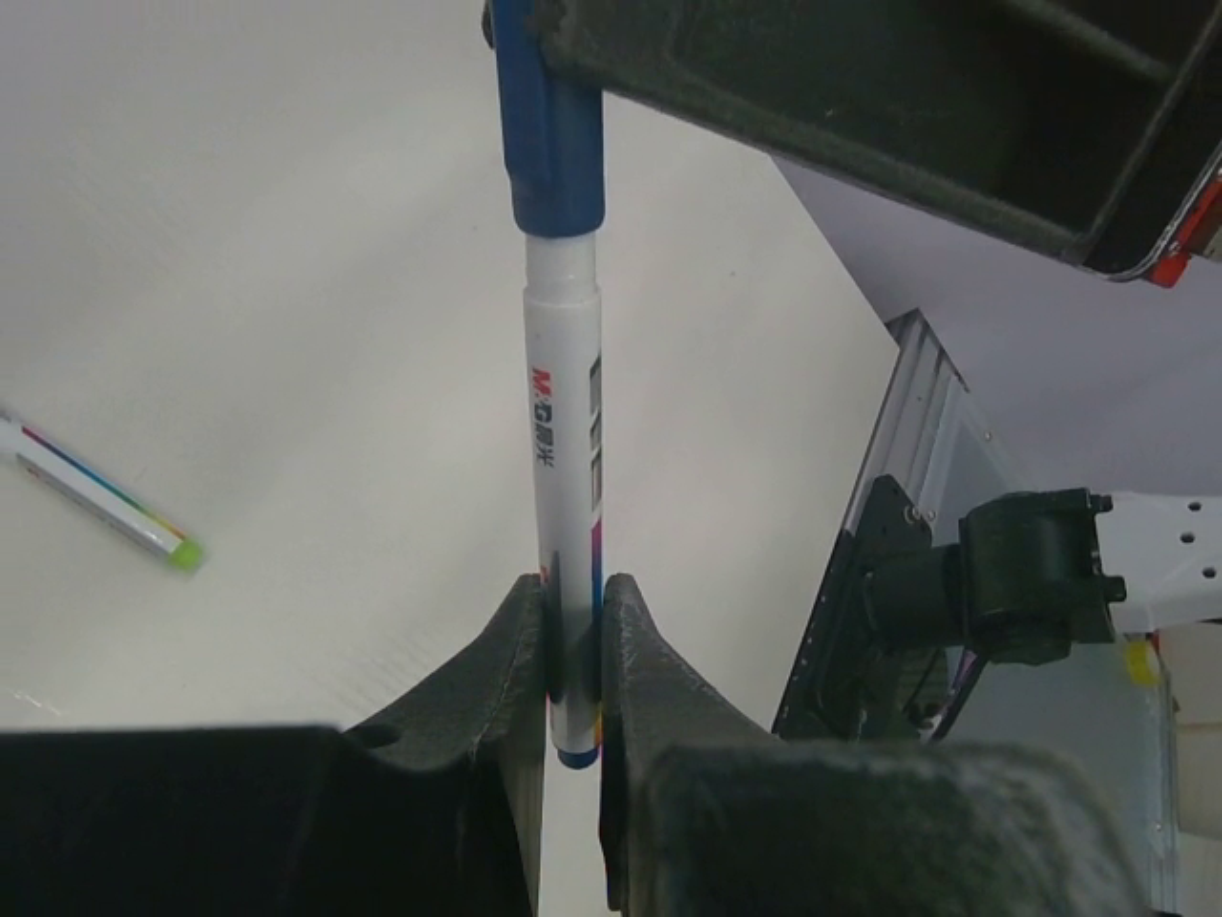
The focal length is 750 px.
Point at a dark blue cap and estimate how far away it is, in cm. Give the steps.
Position in the image: (548, 115)
Endpoints: (503, 121), (600, 112)
Size in pixels = √((600 - 503)² + (121 - 112)²) = 97 px
Actual size ≈ 1.0 cm
Depth = focal length · actual size / size in pixels = 750 · 1.0 / 97 = 7.7 cm
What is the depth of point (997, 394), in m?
0.678
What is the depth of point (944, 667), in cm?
52.3
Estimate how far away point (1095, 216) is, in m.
0.100
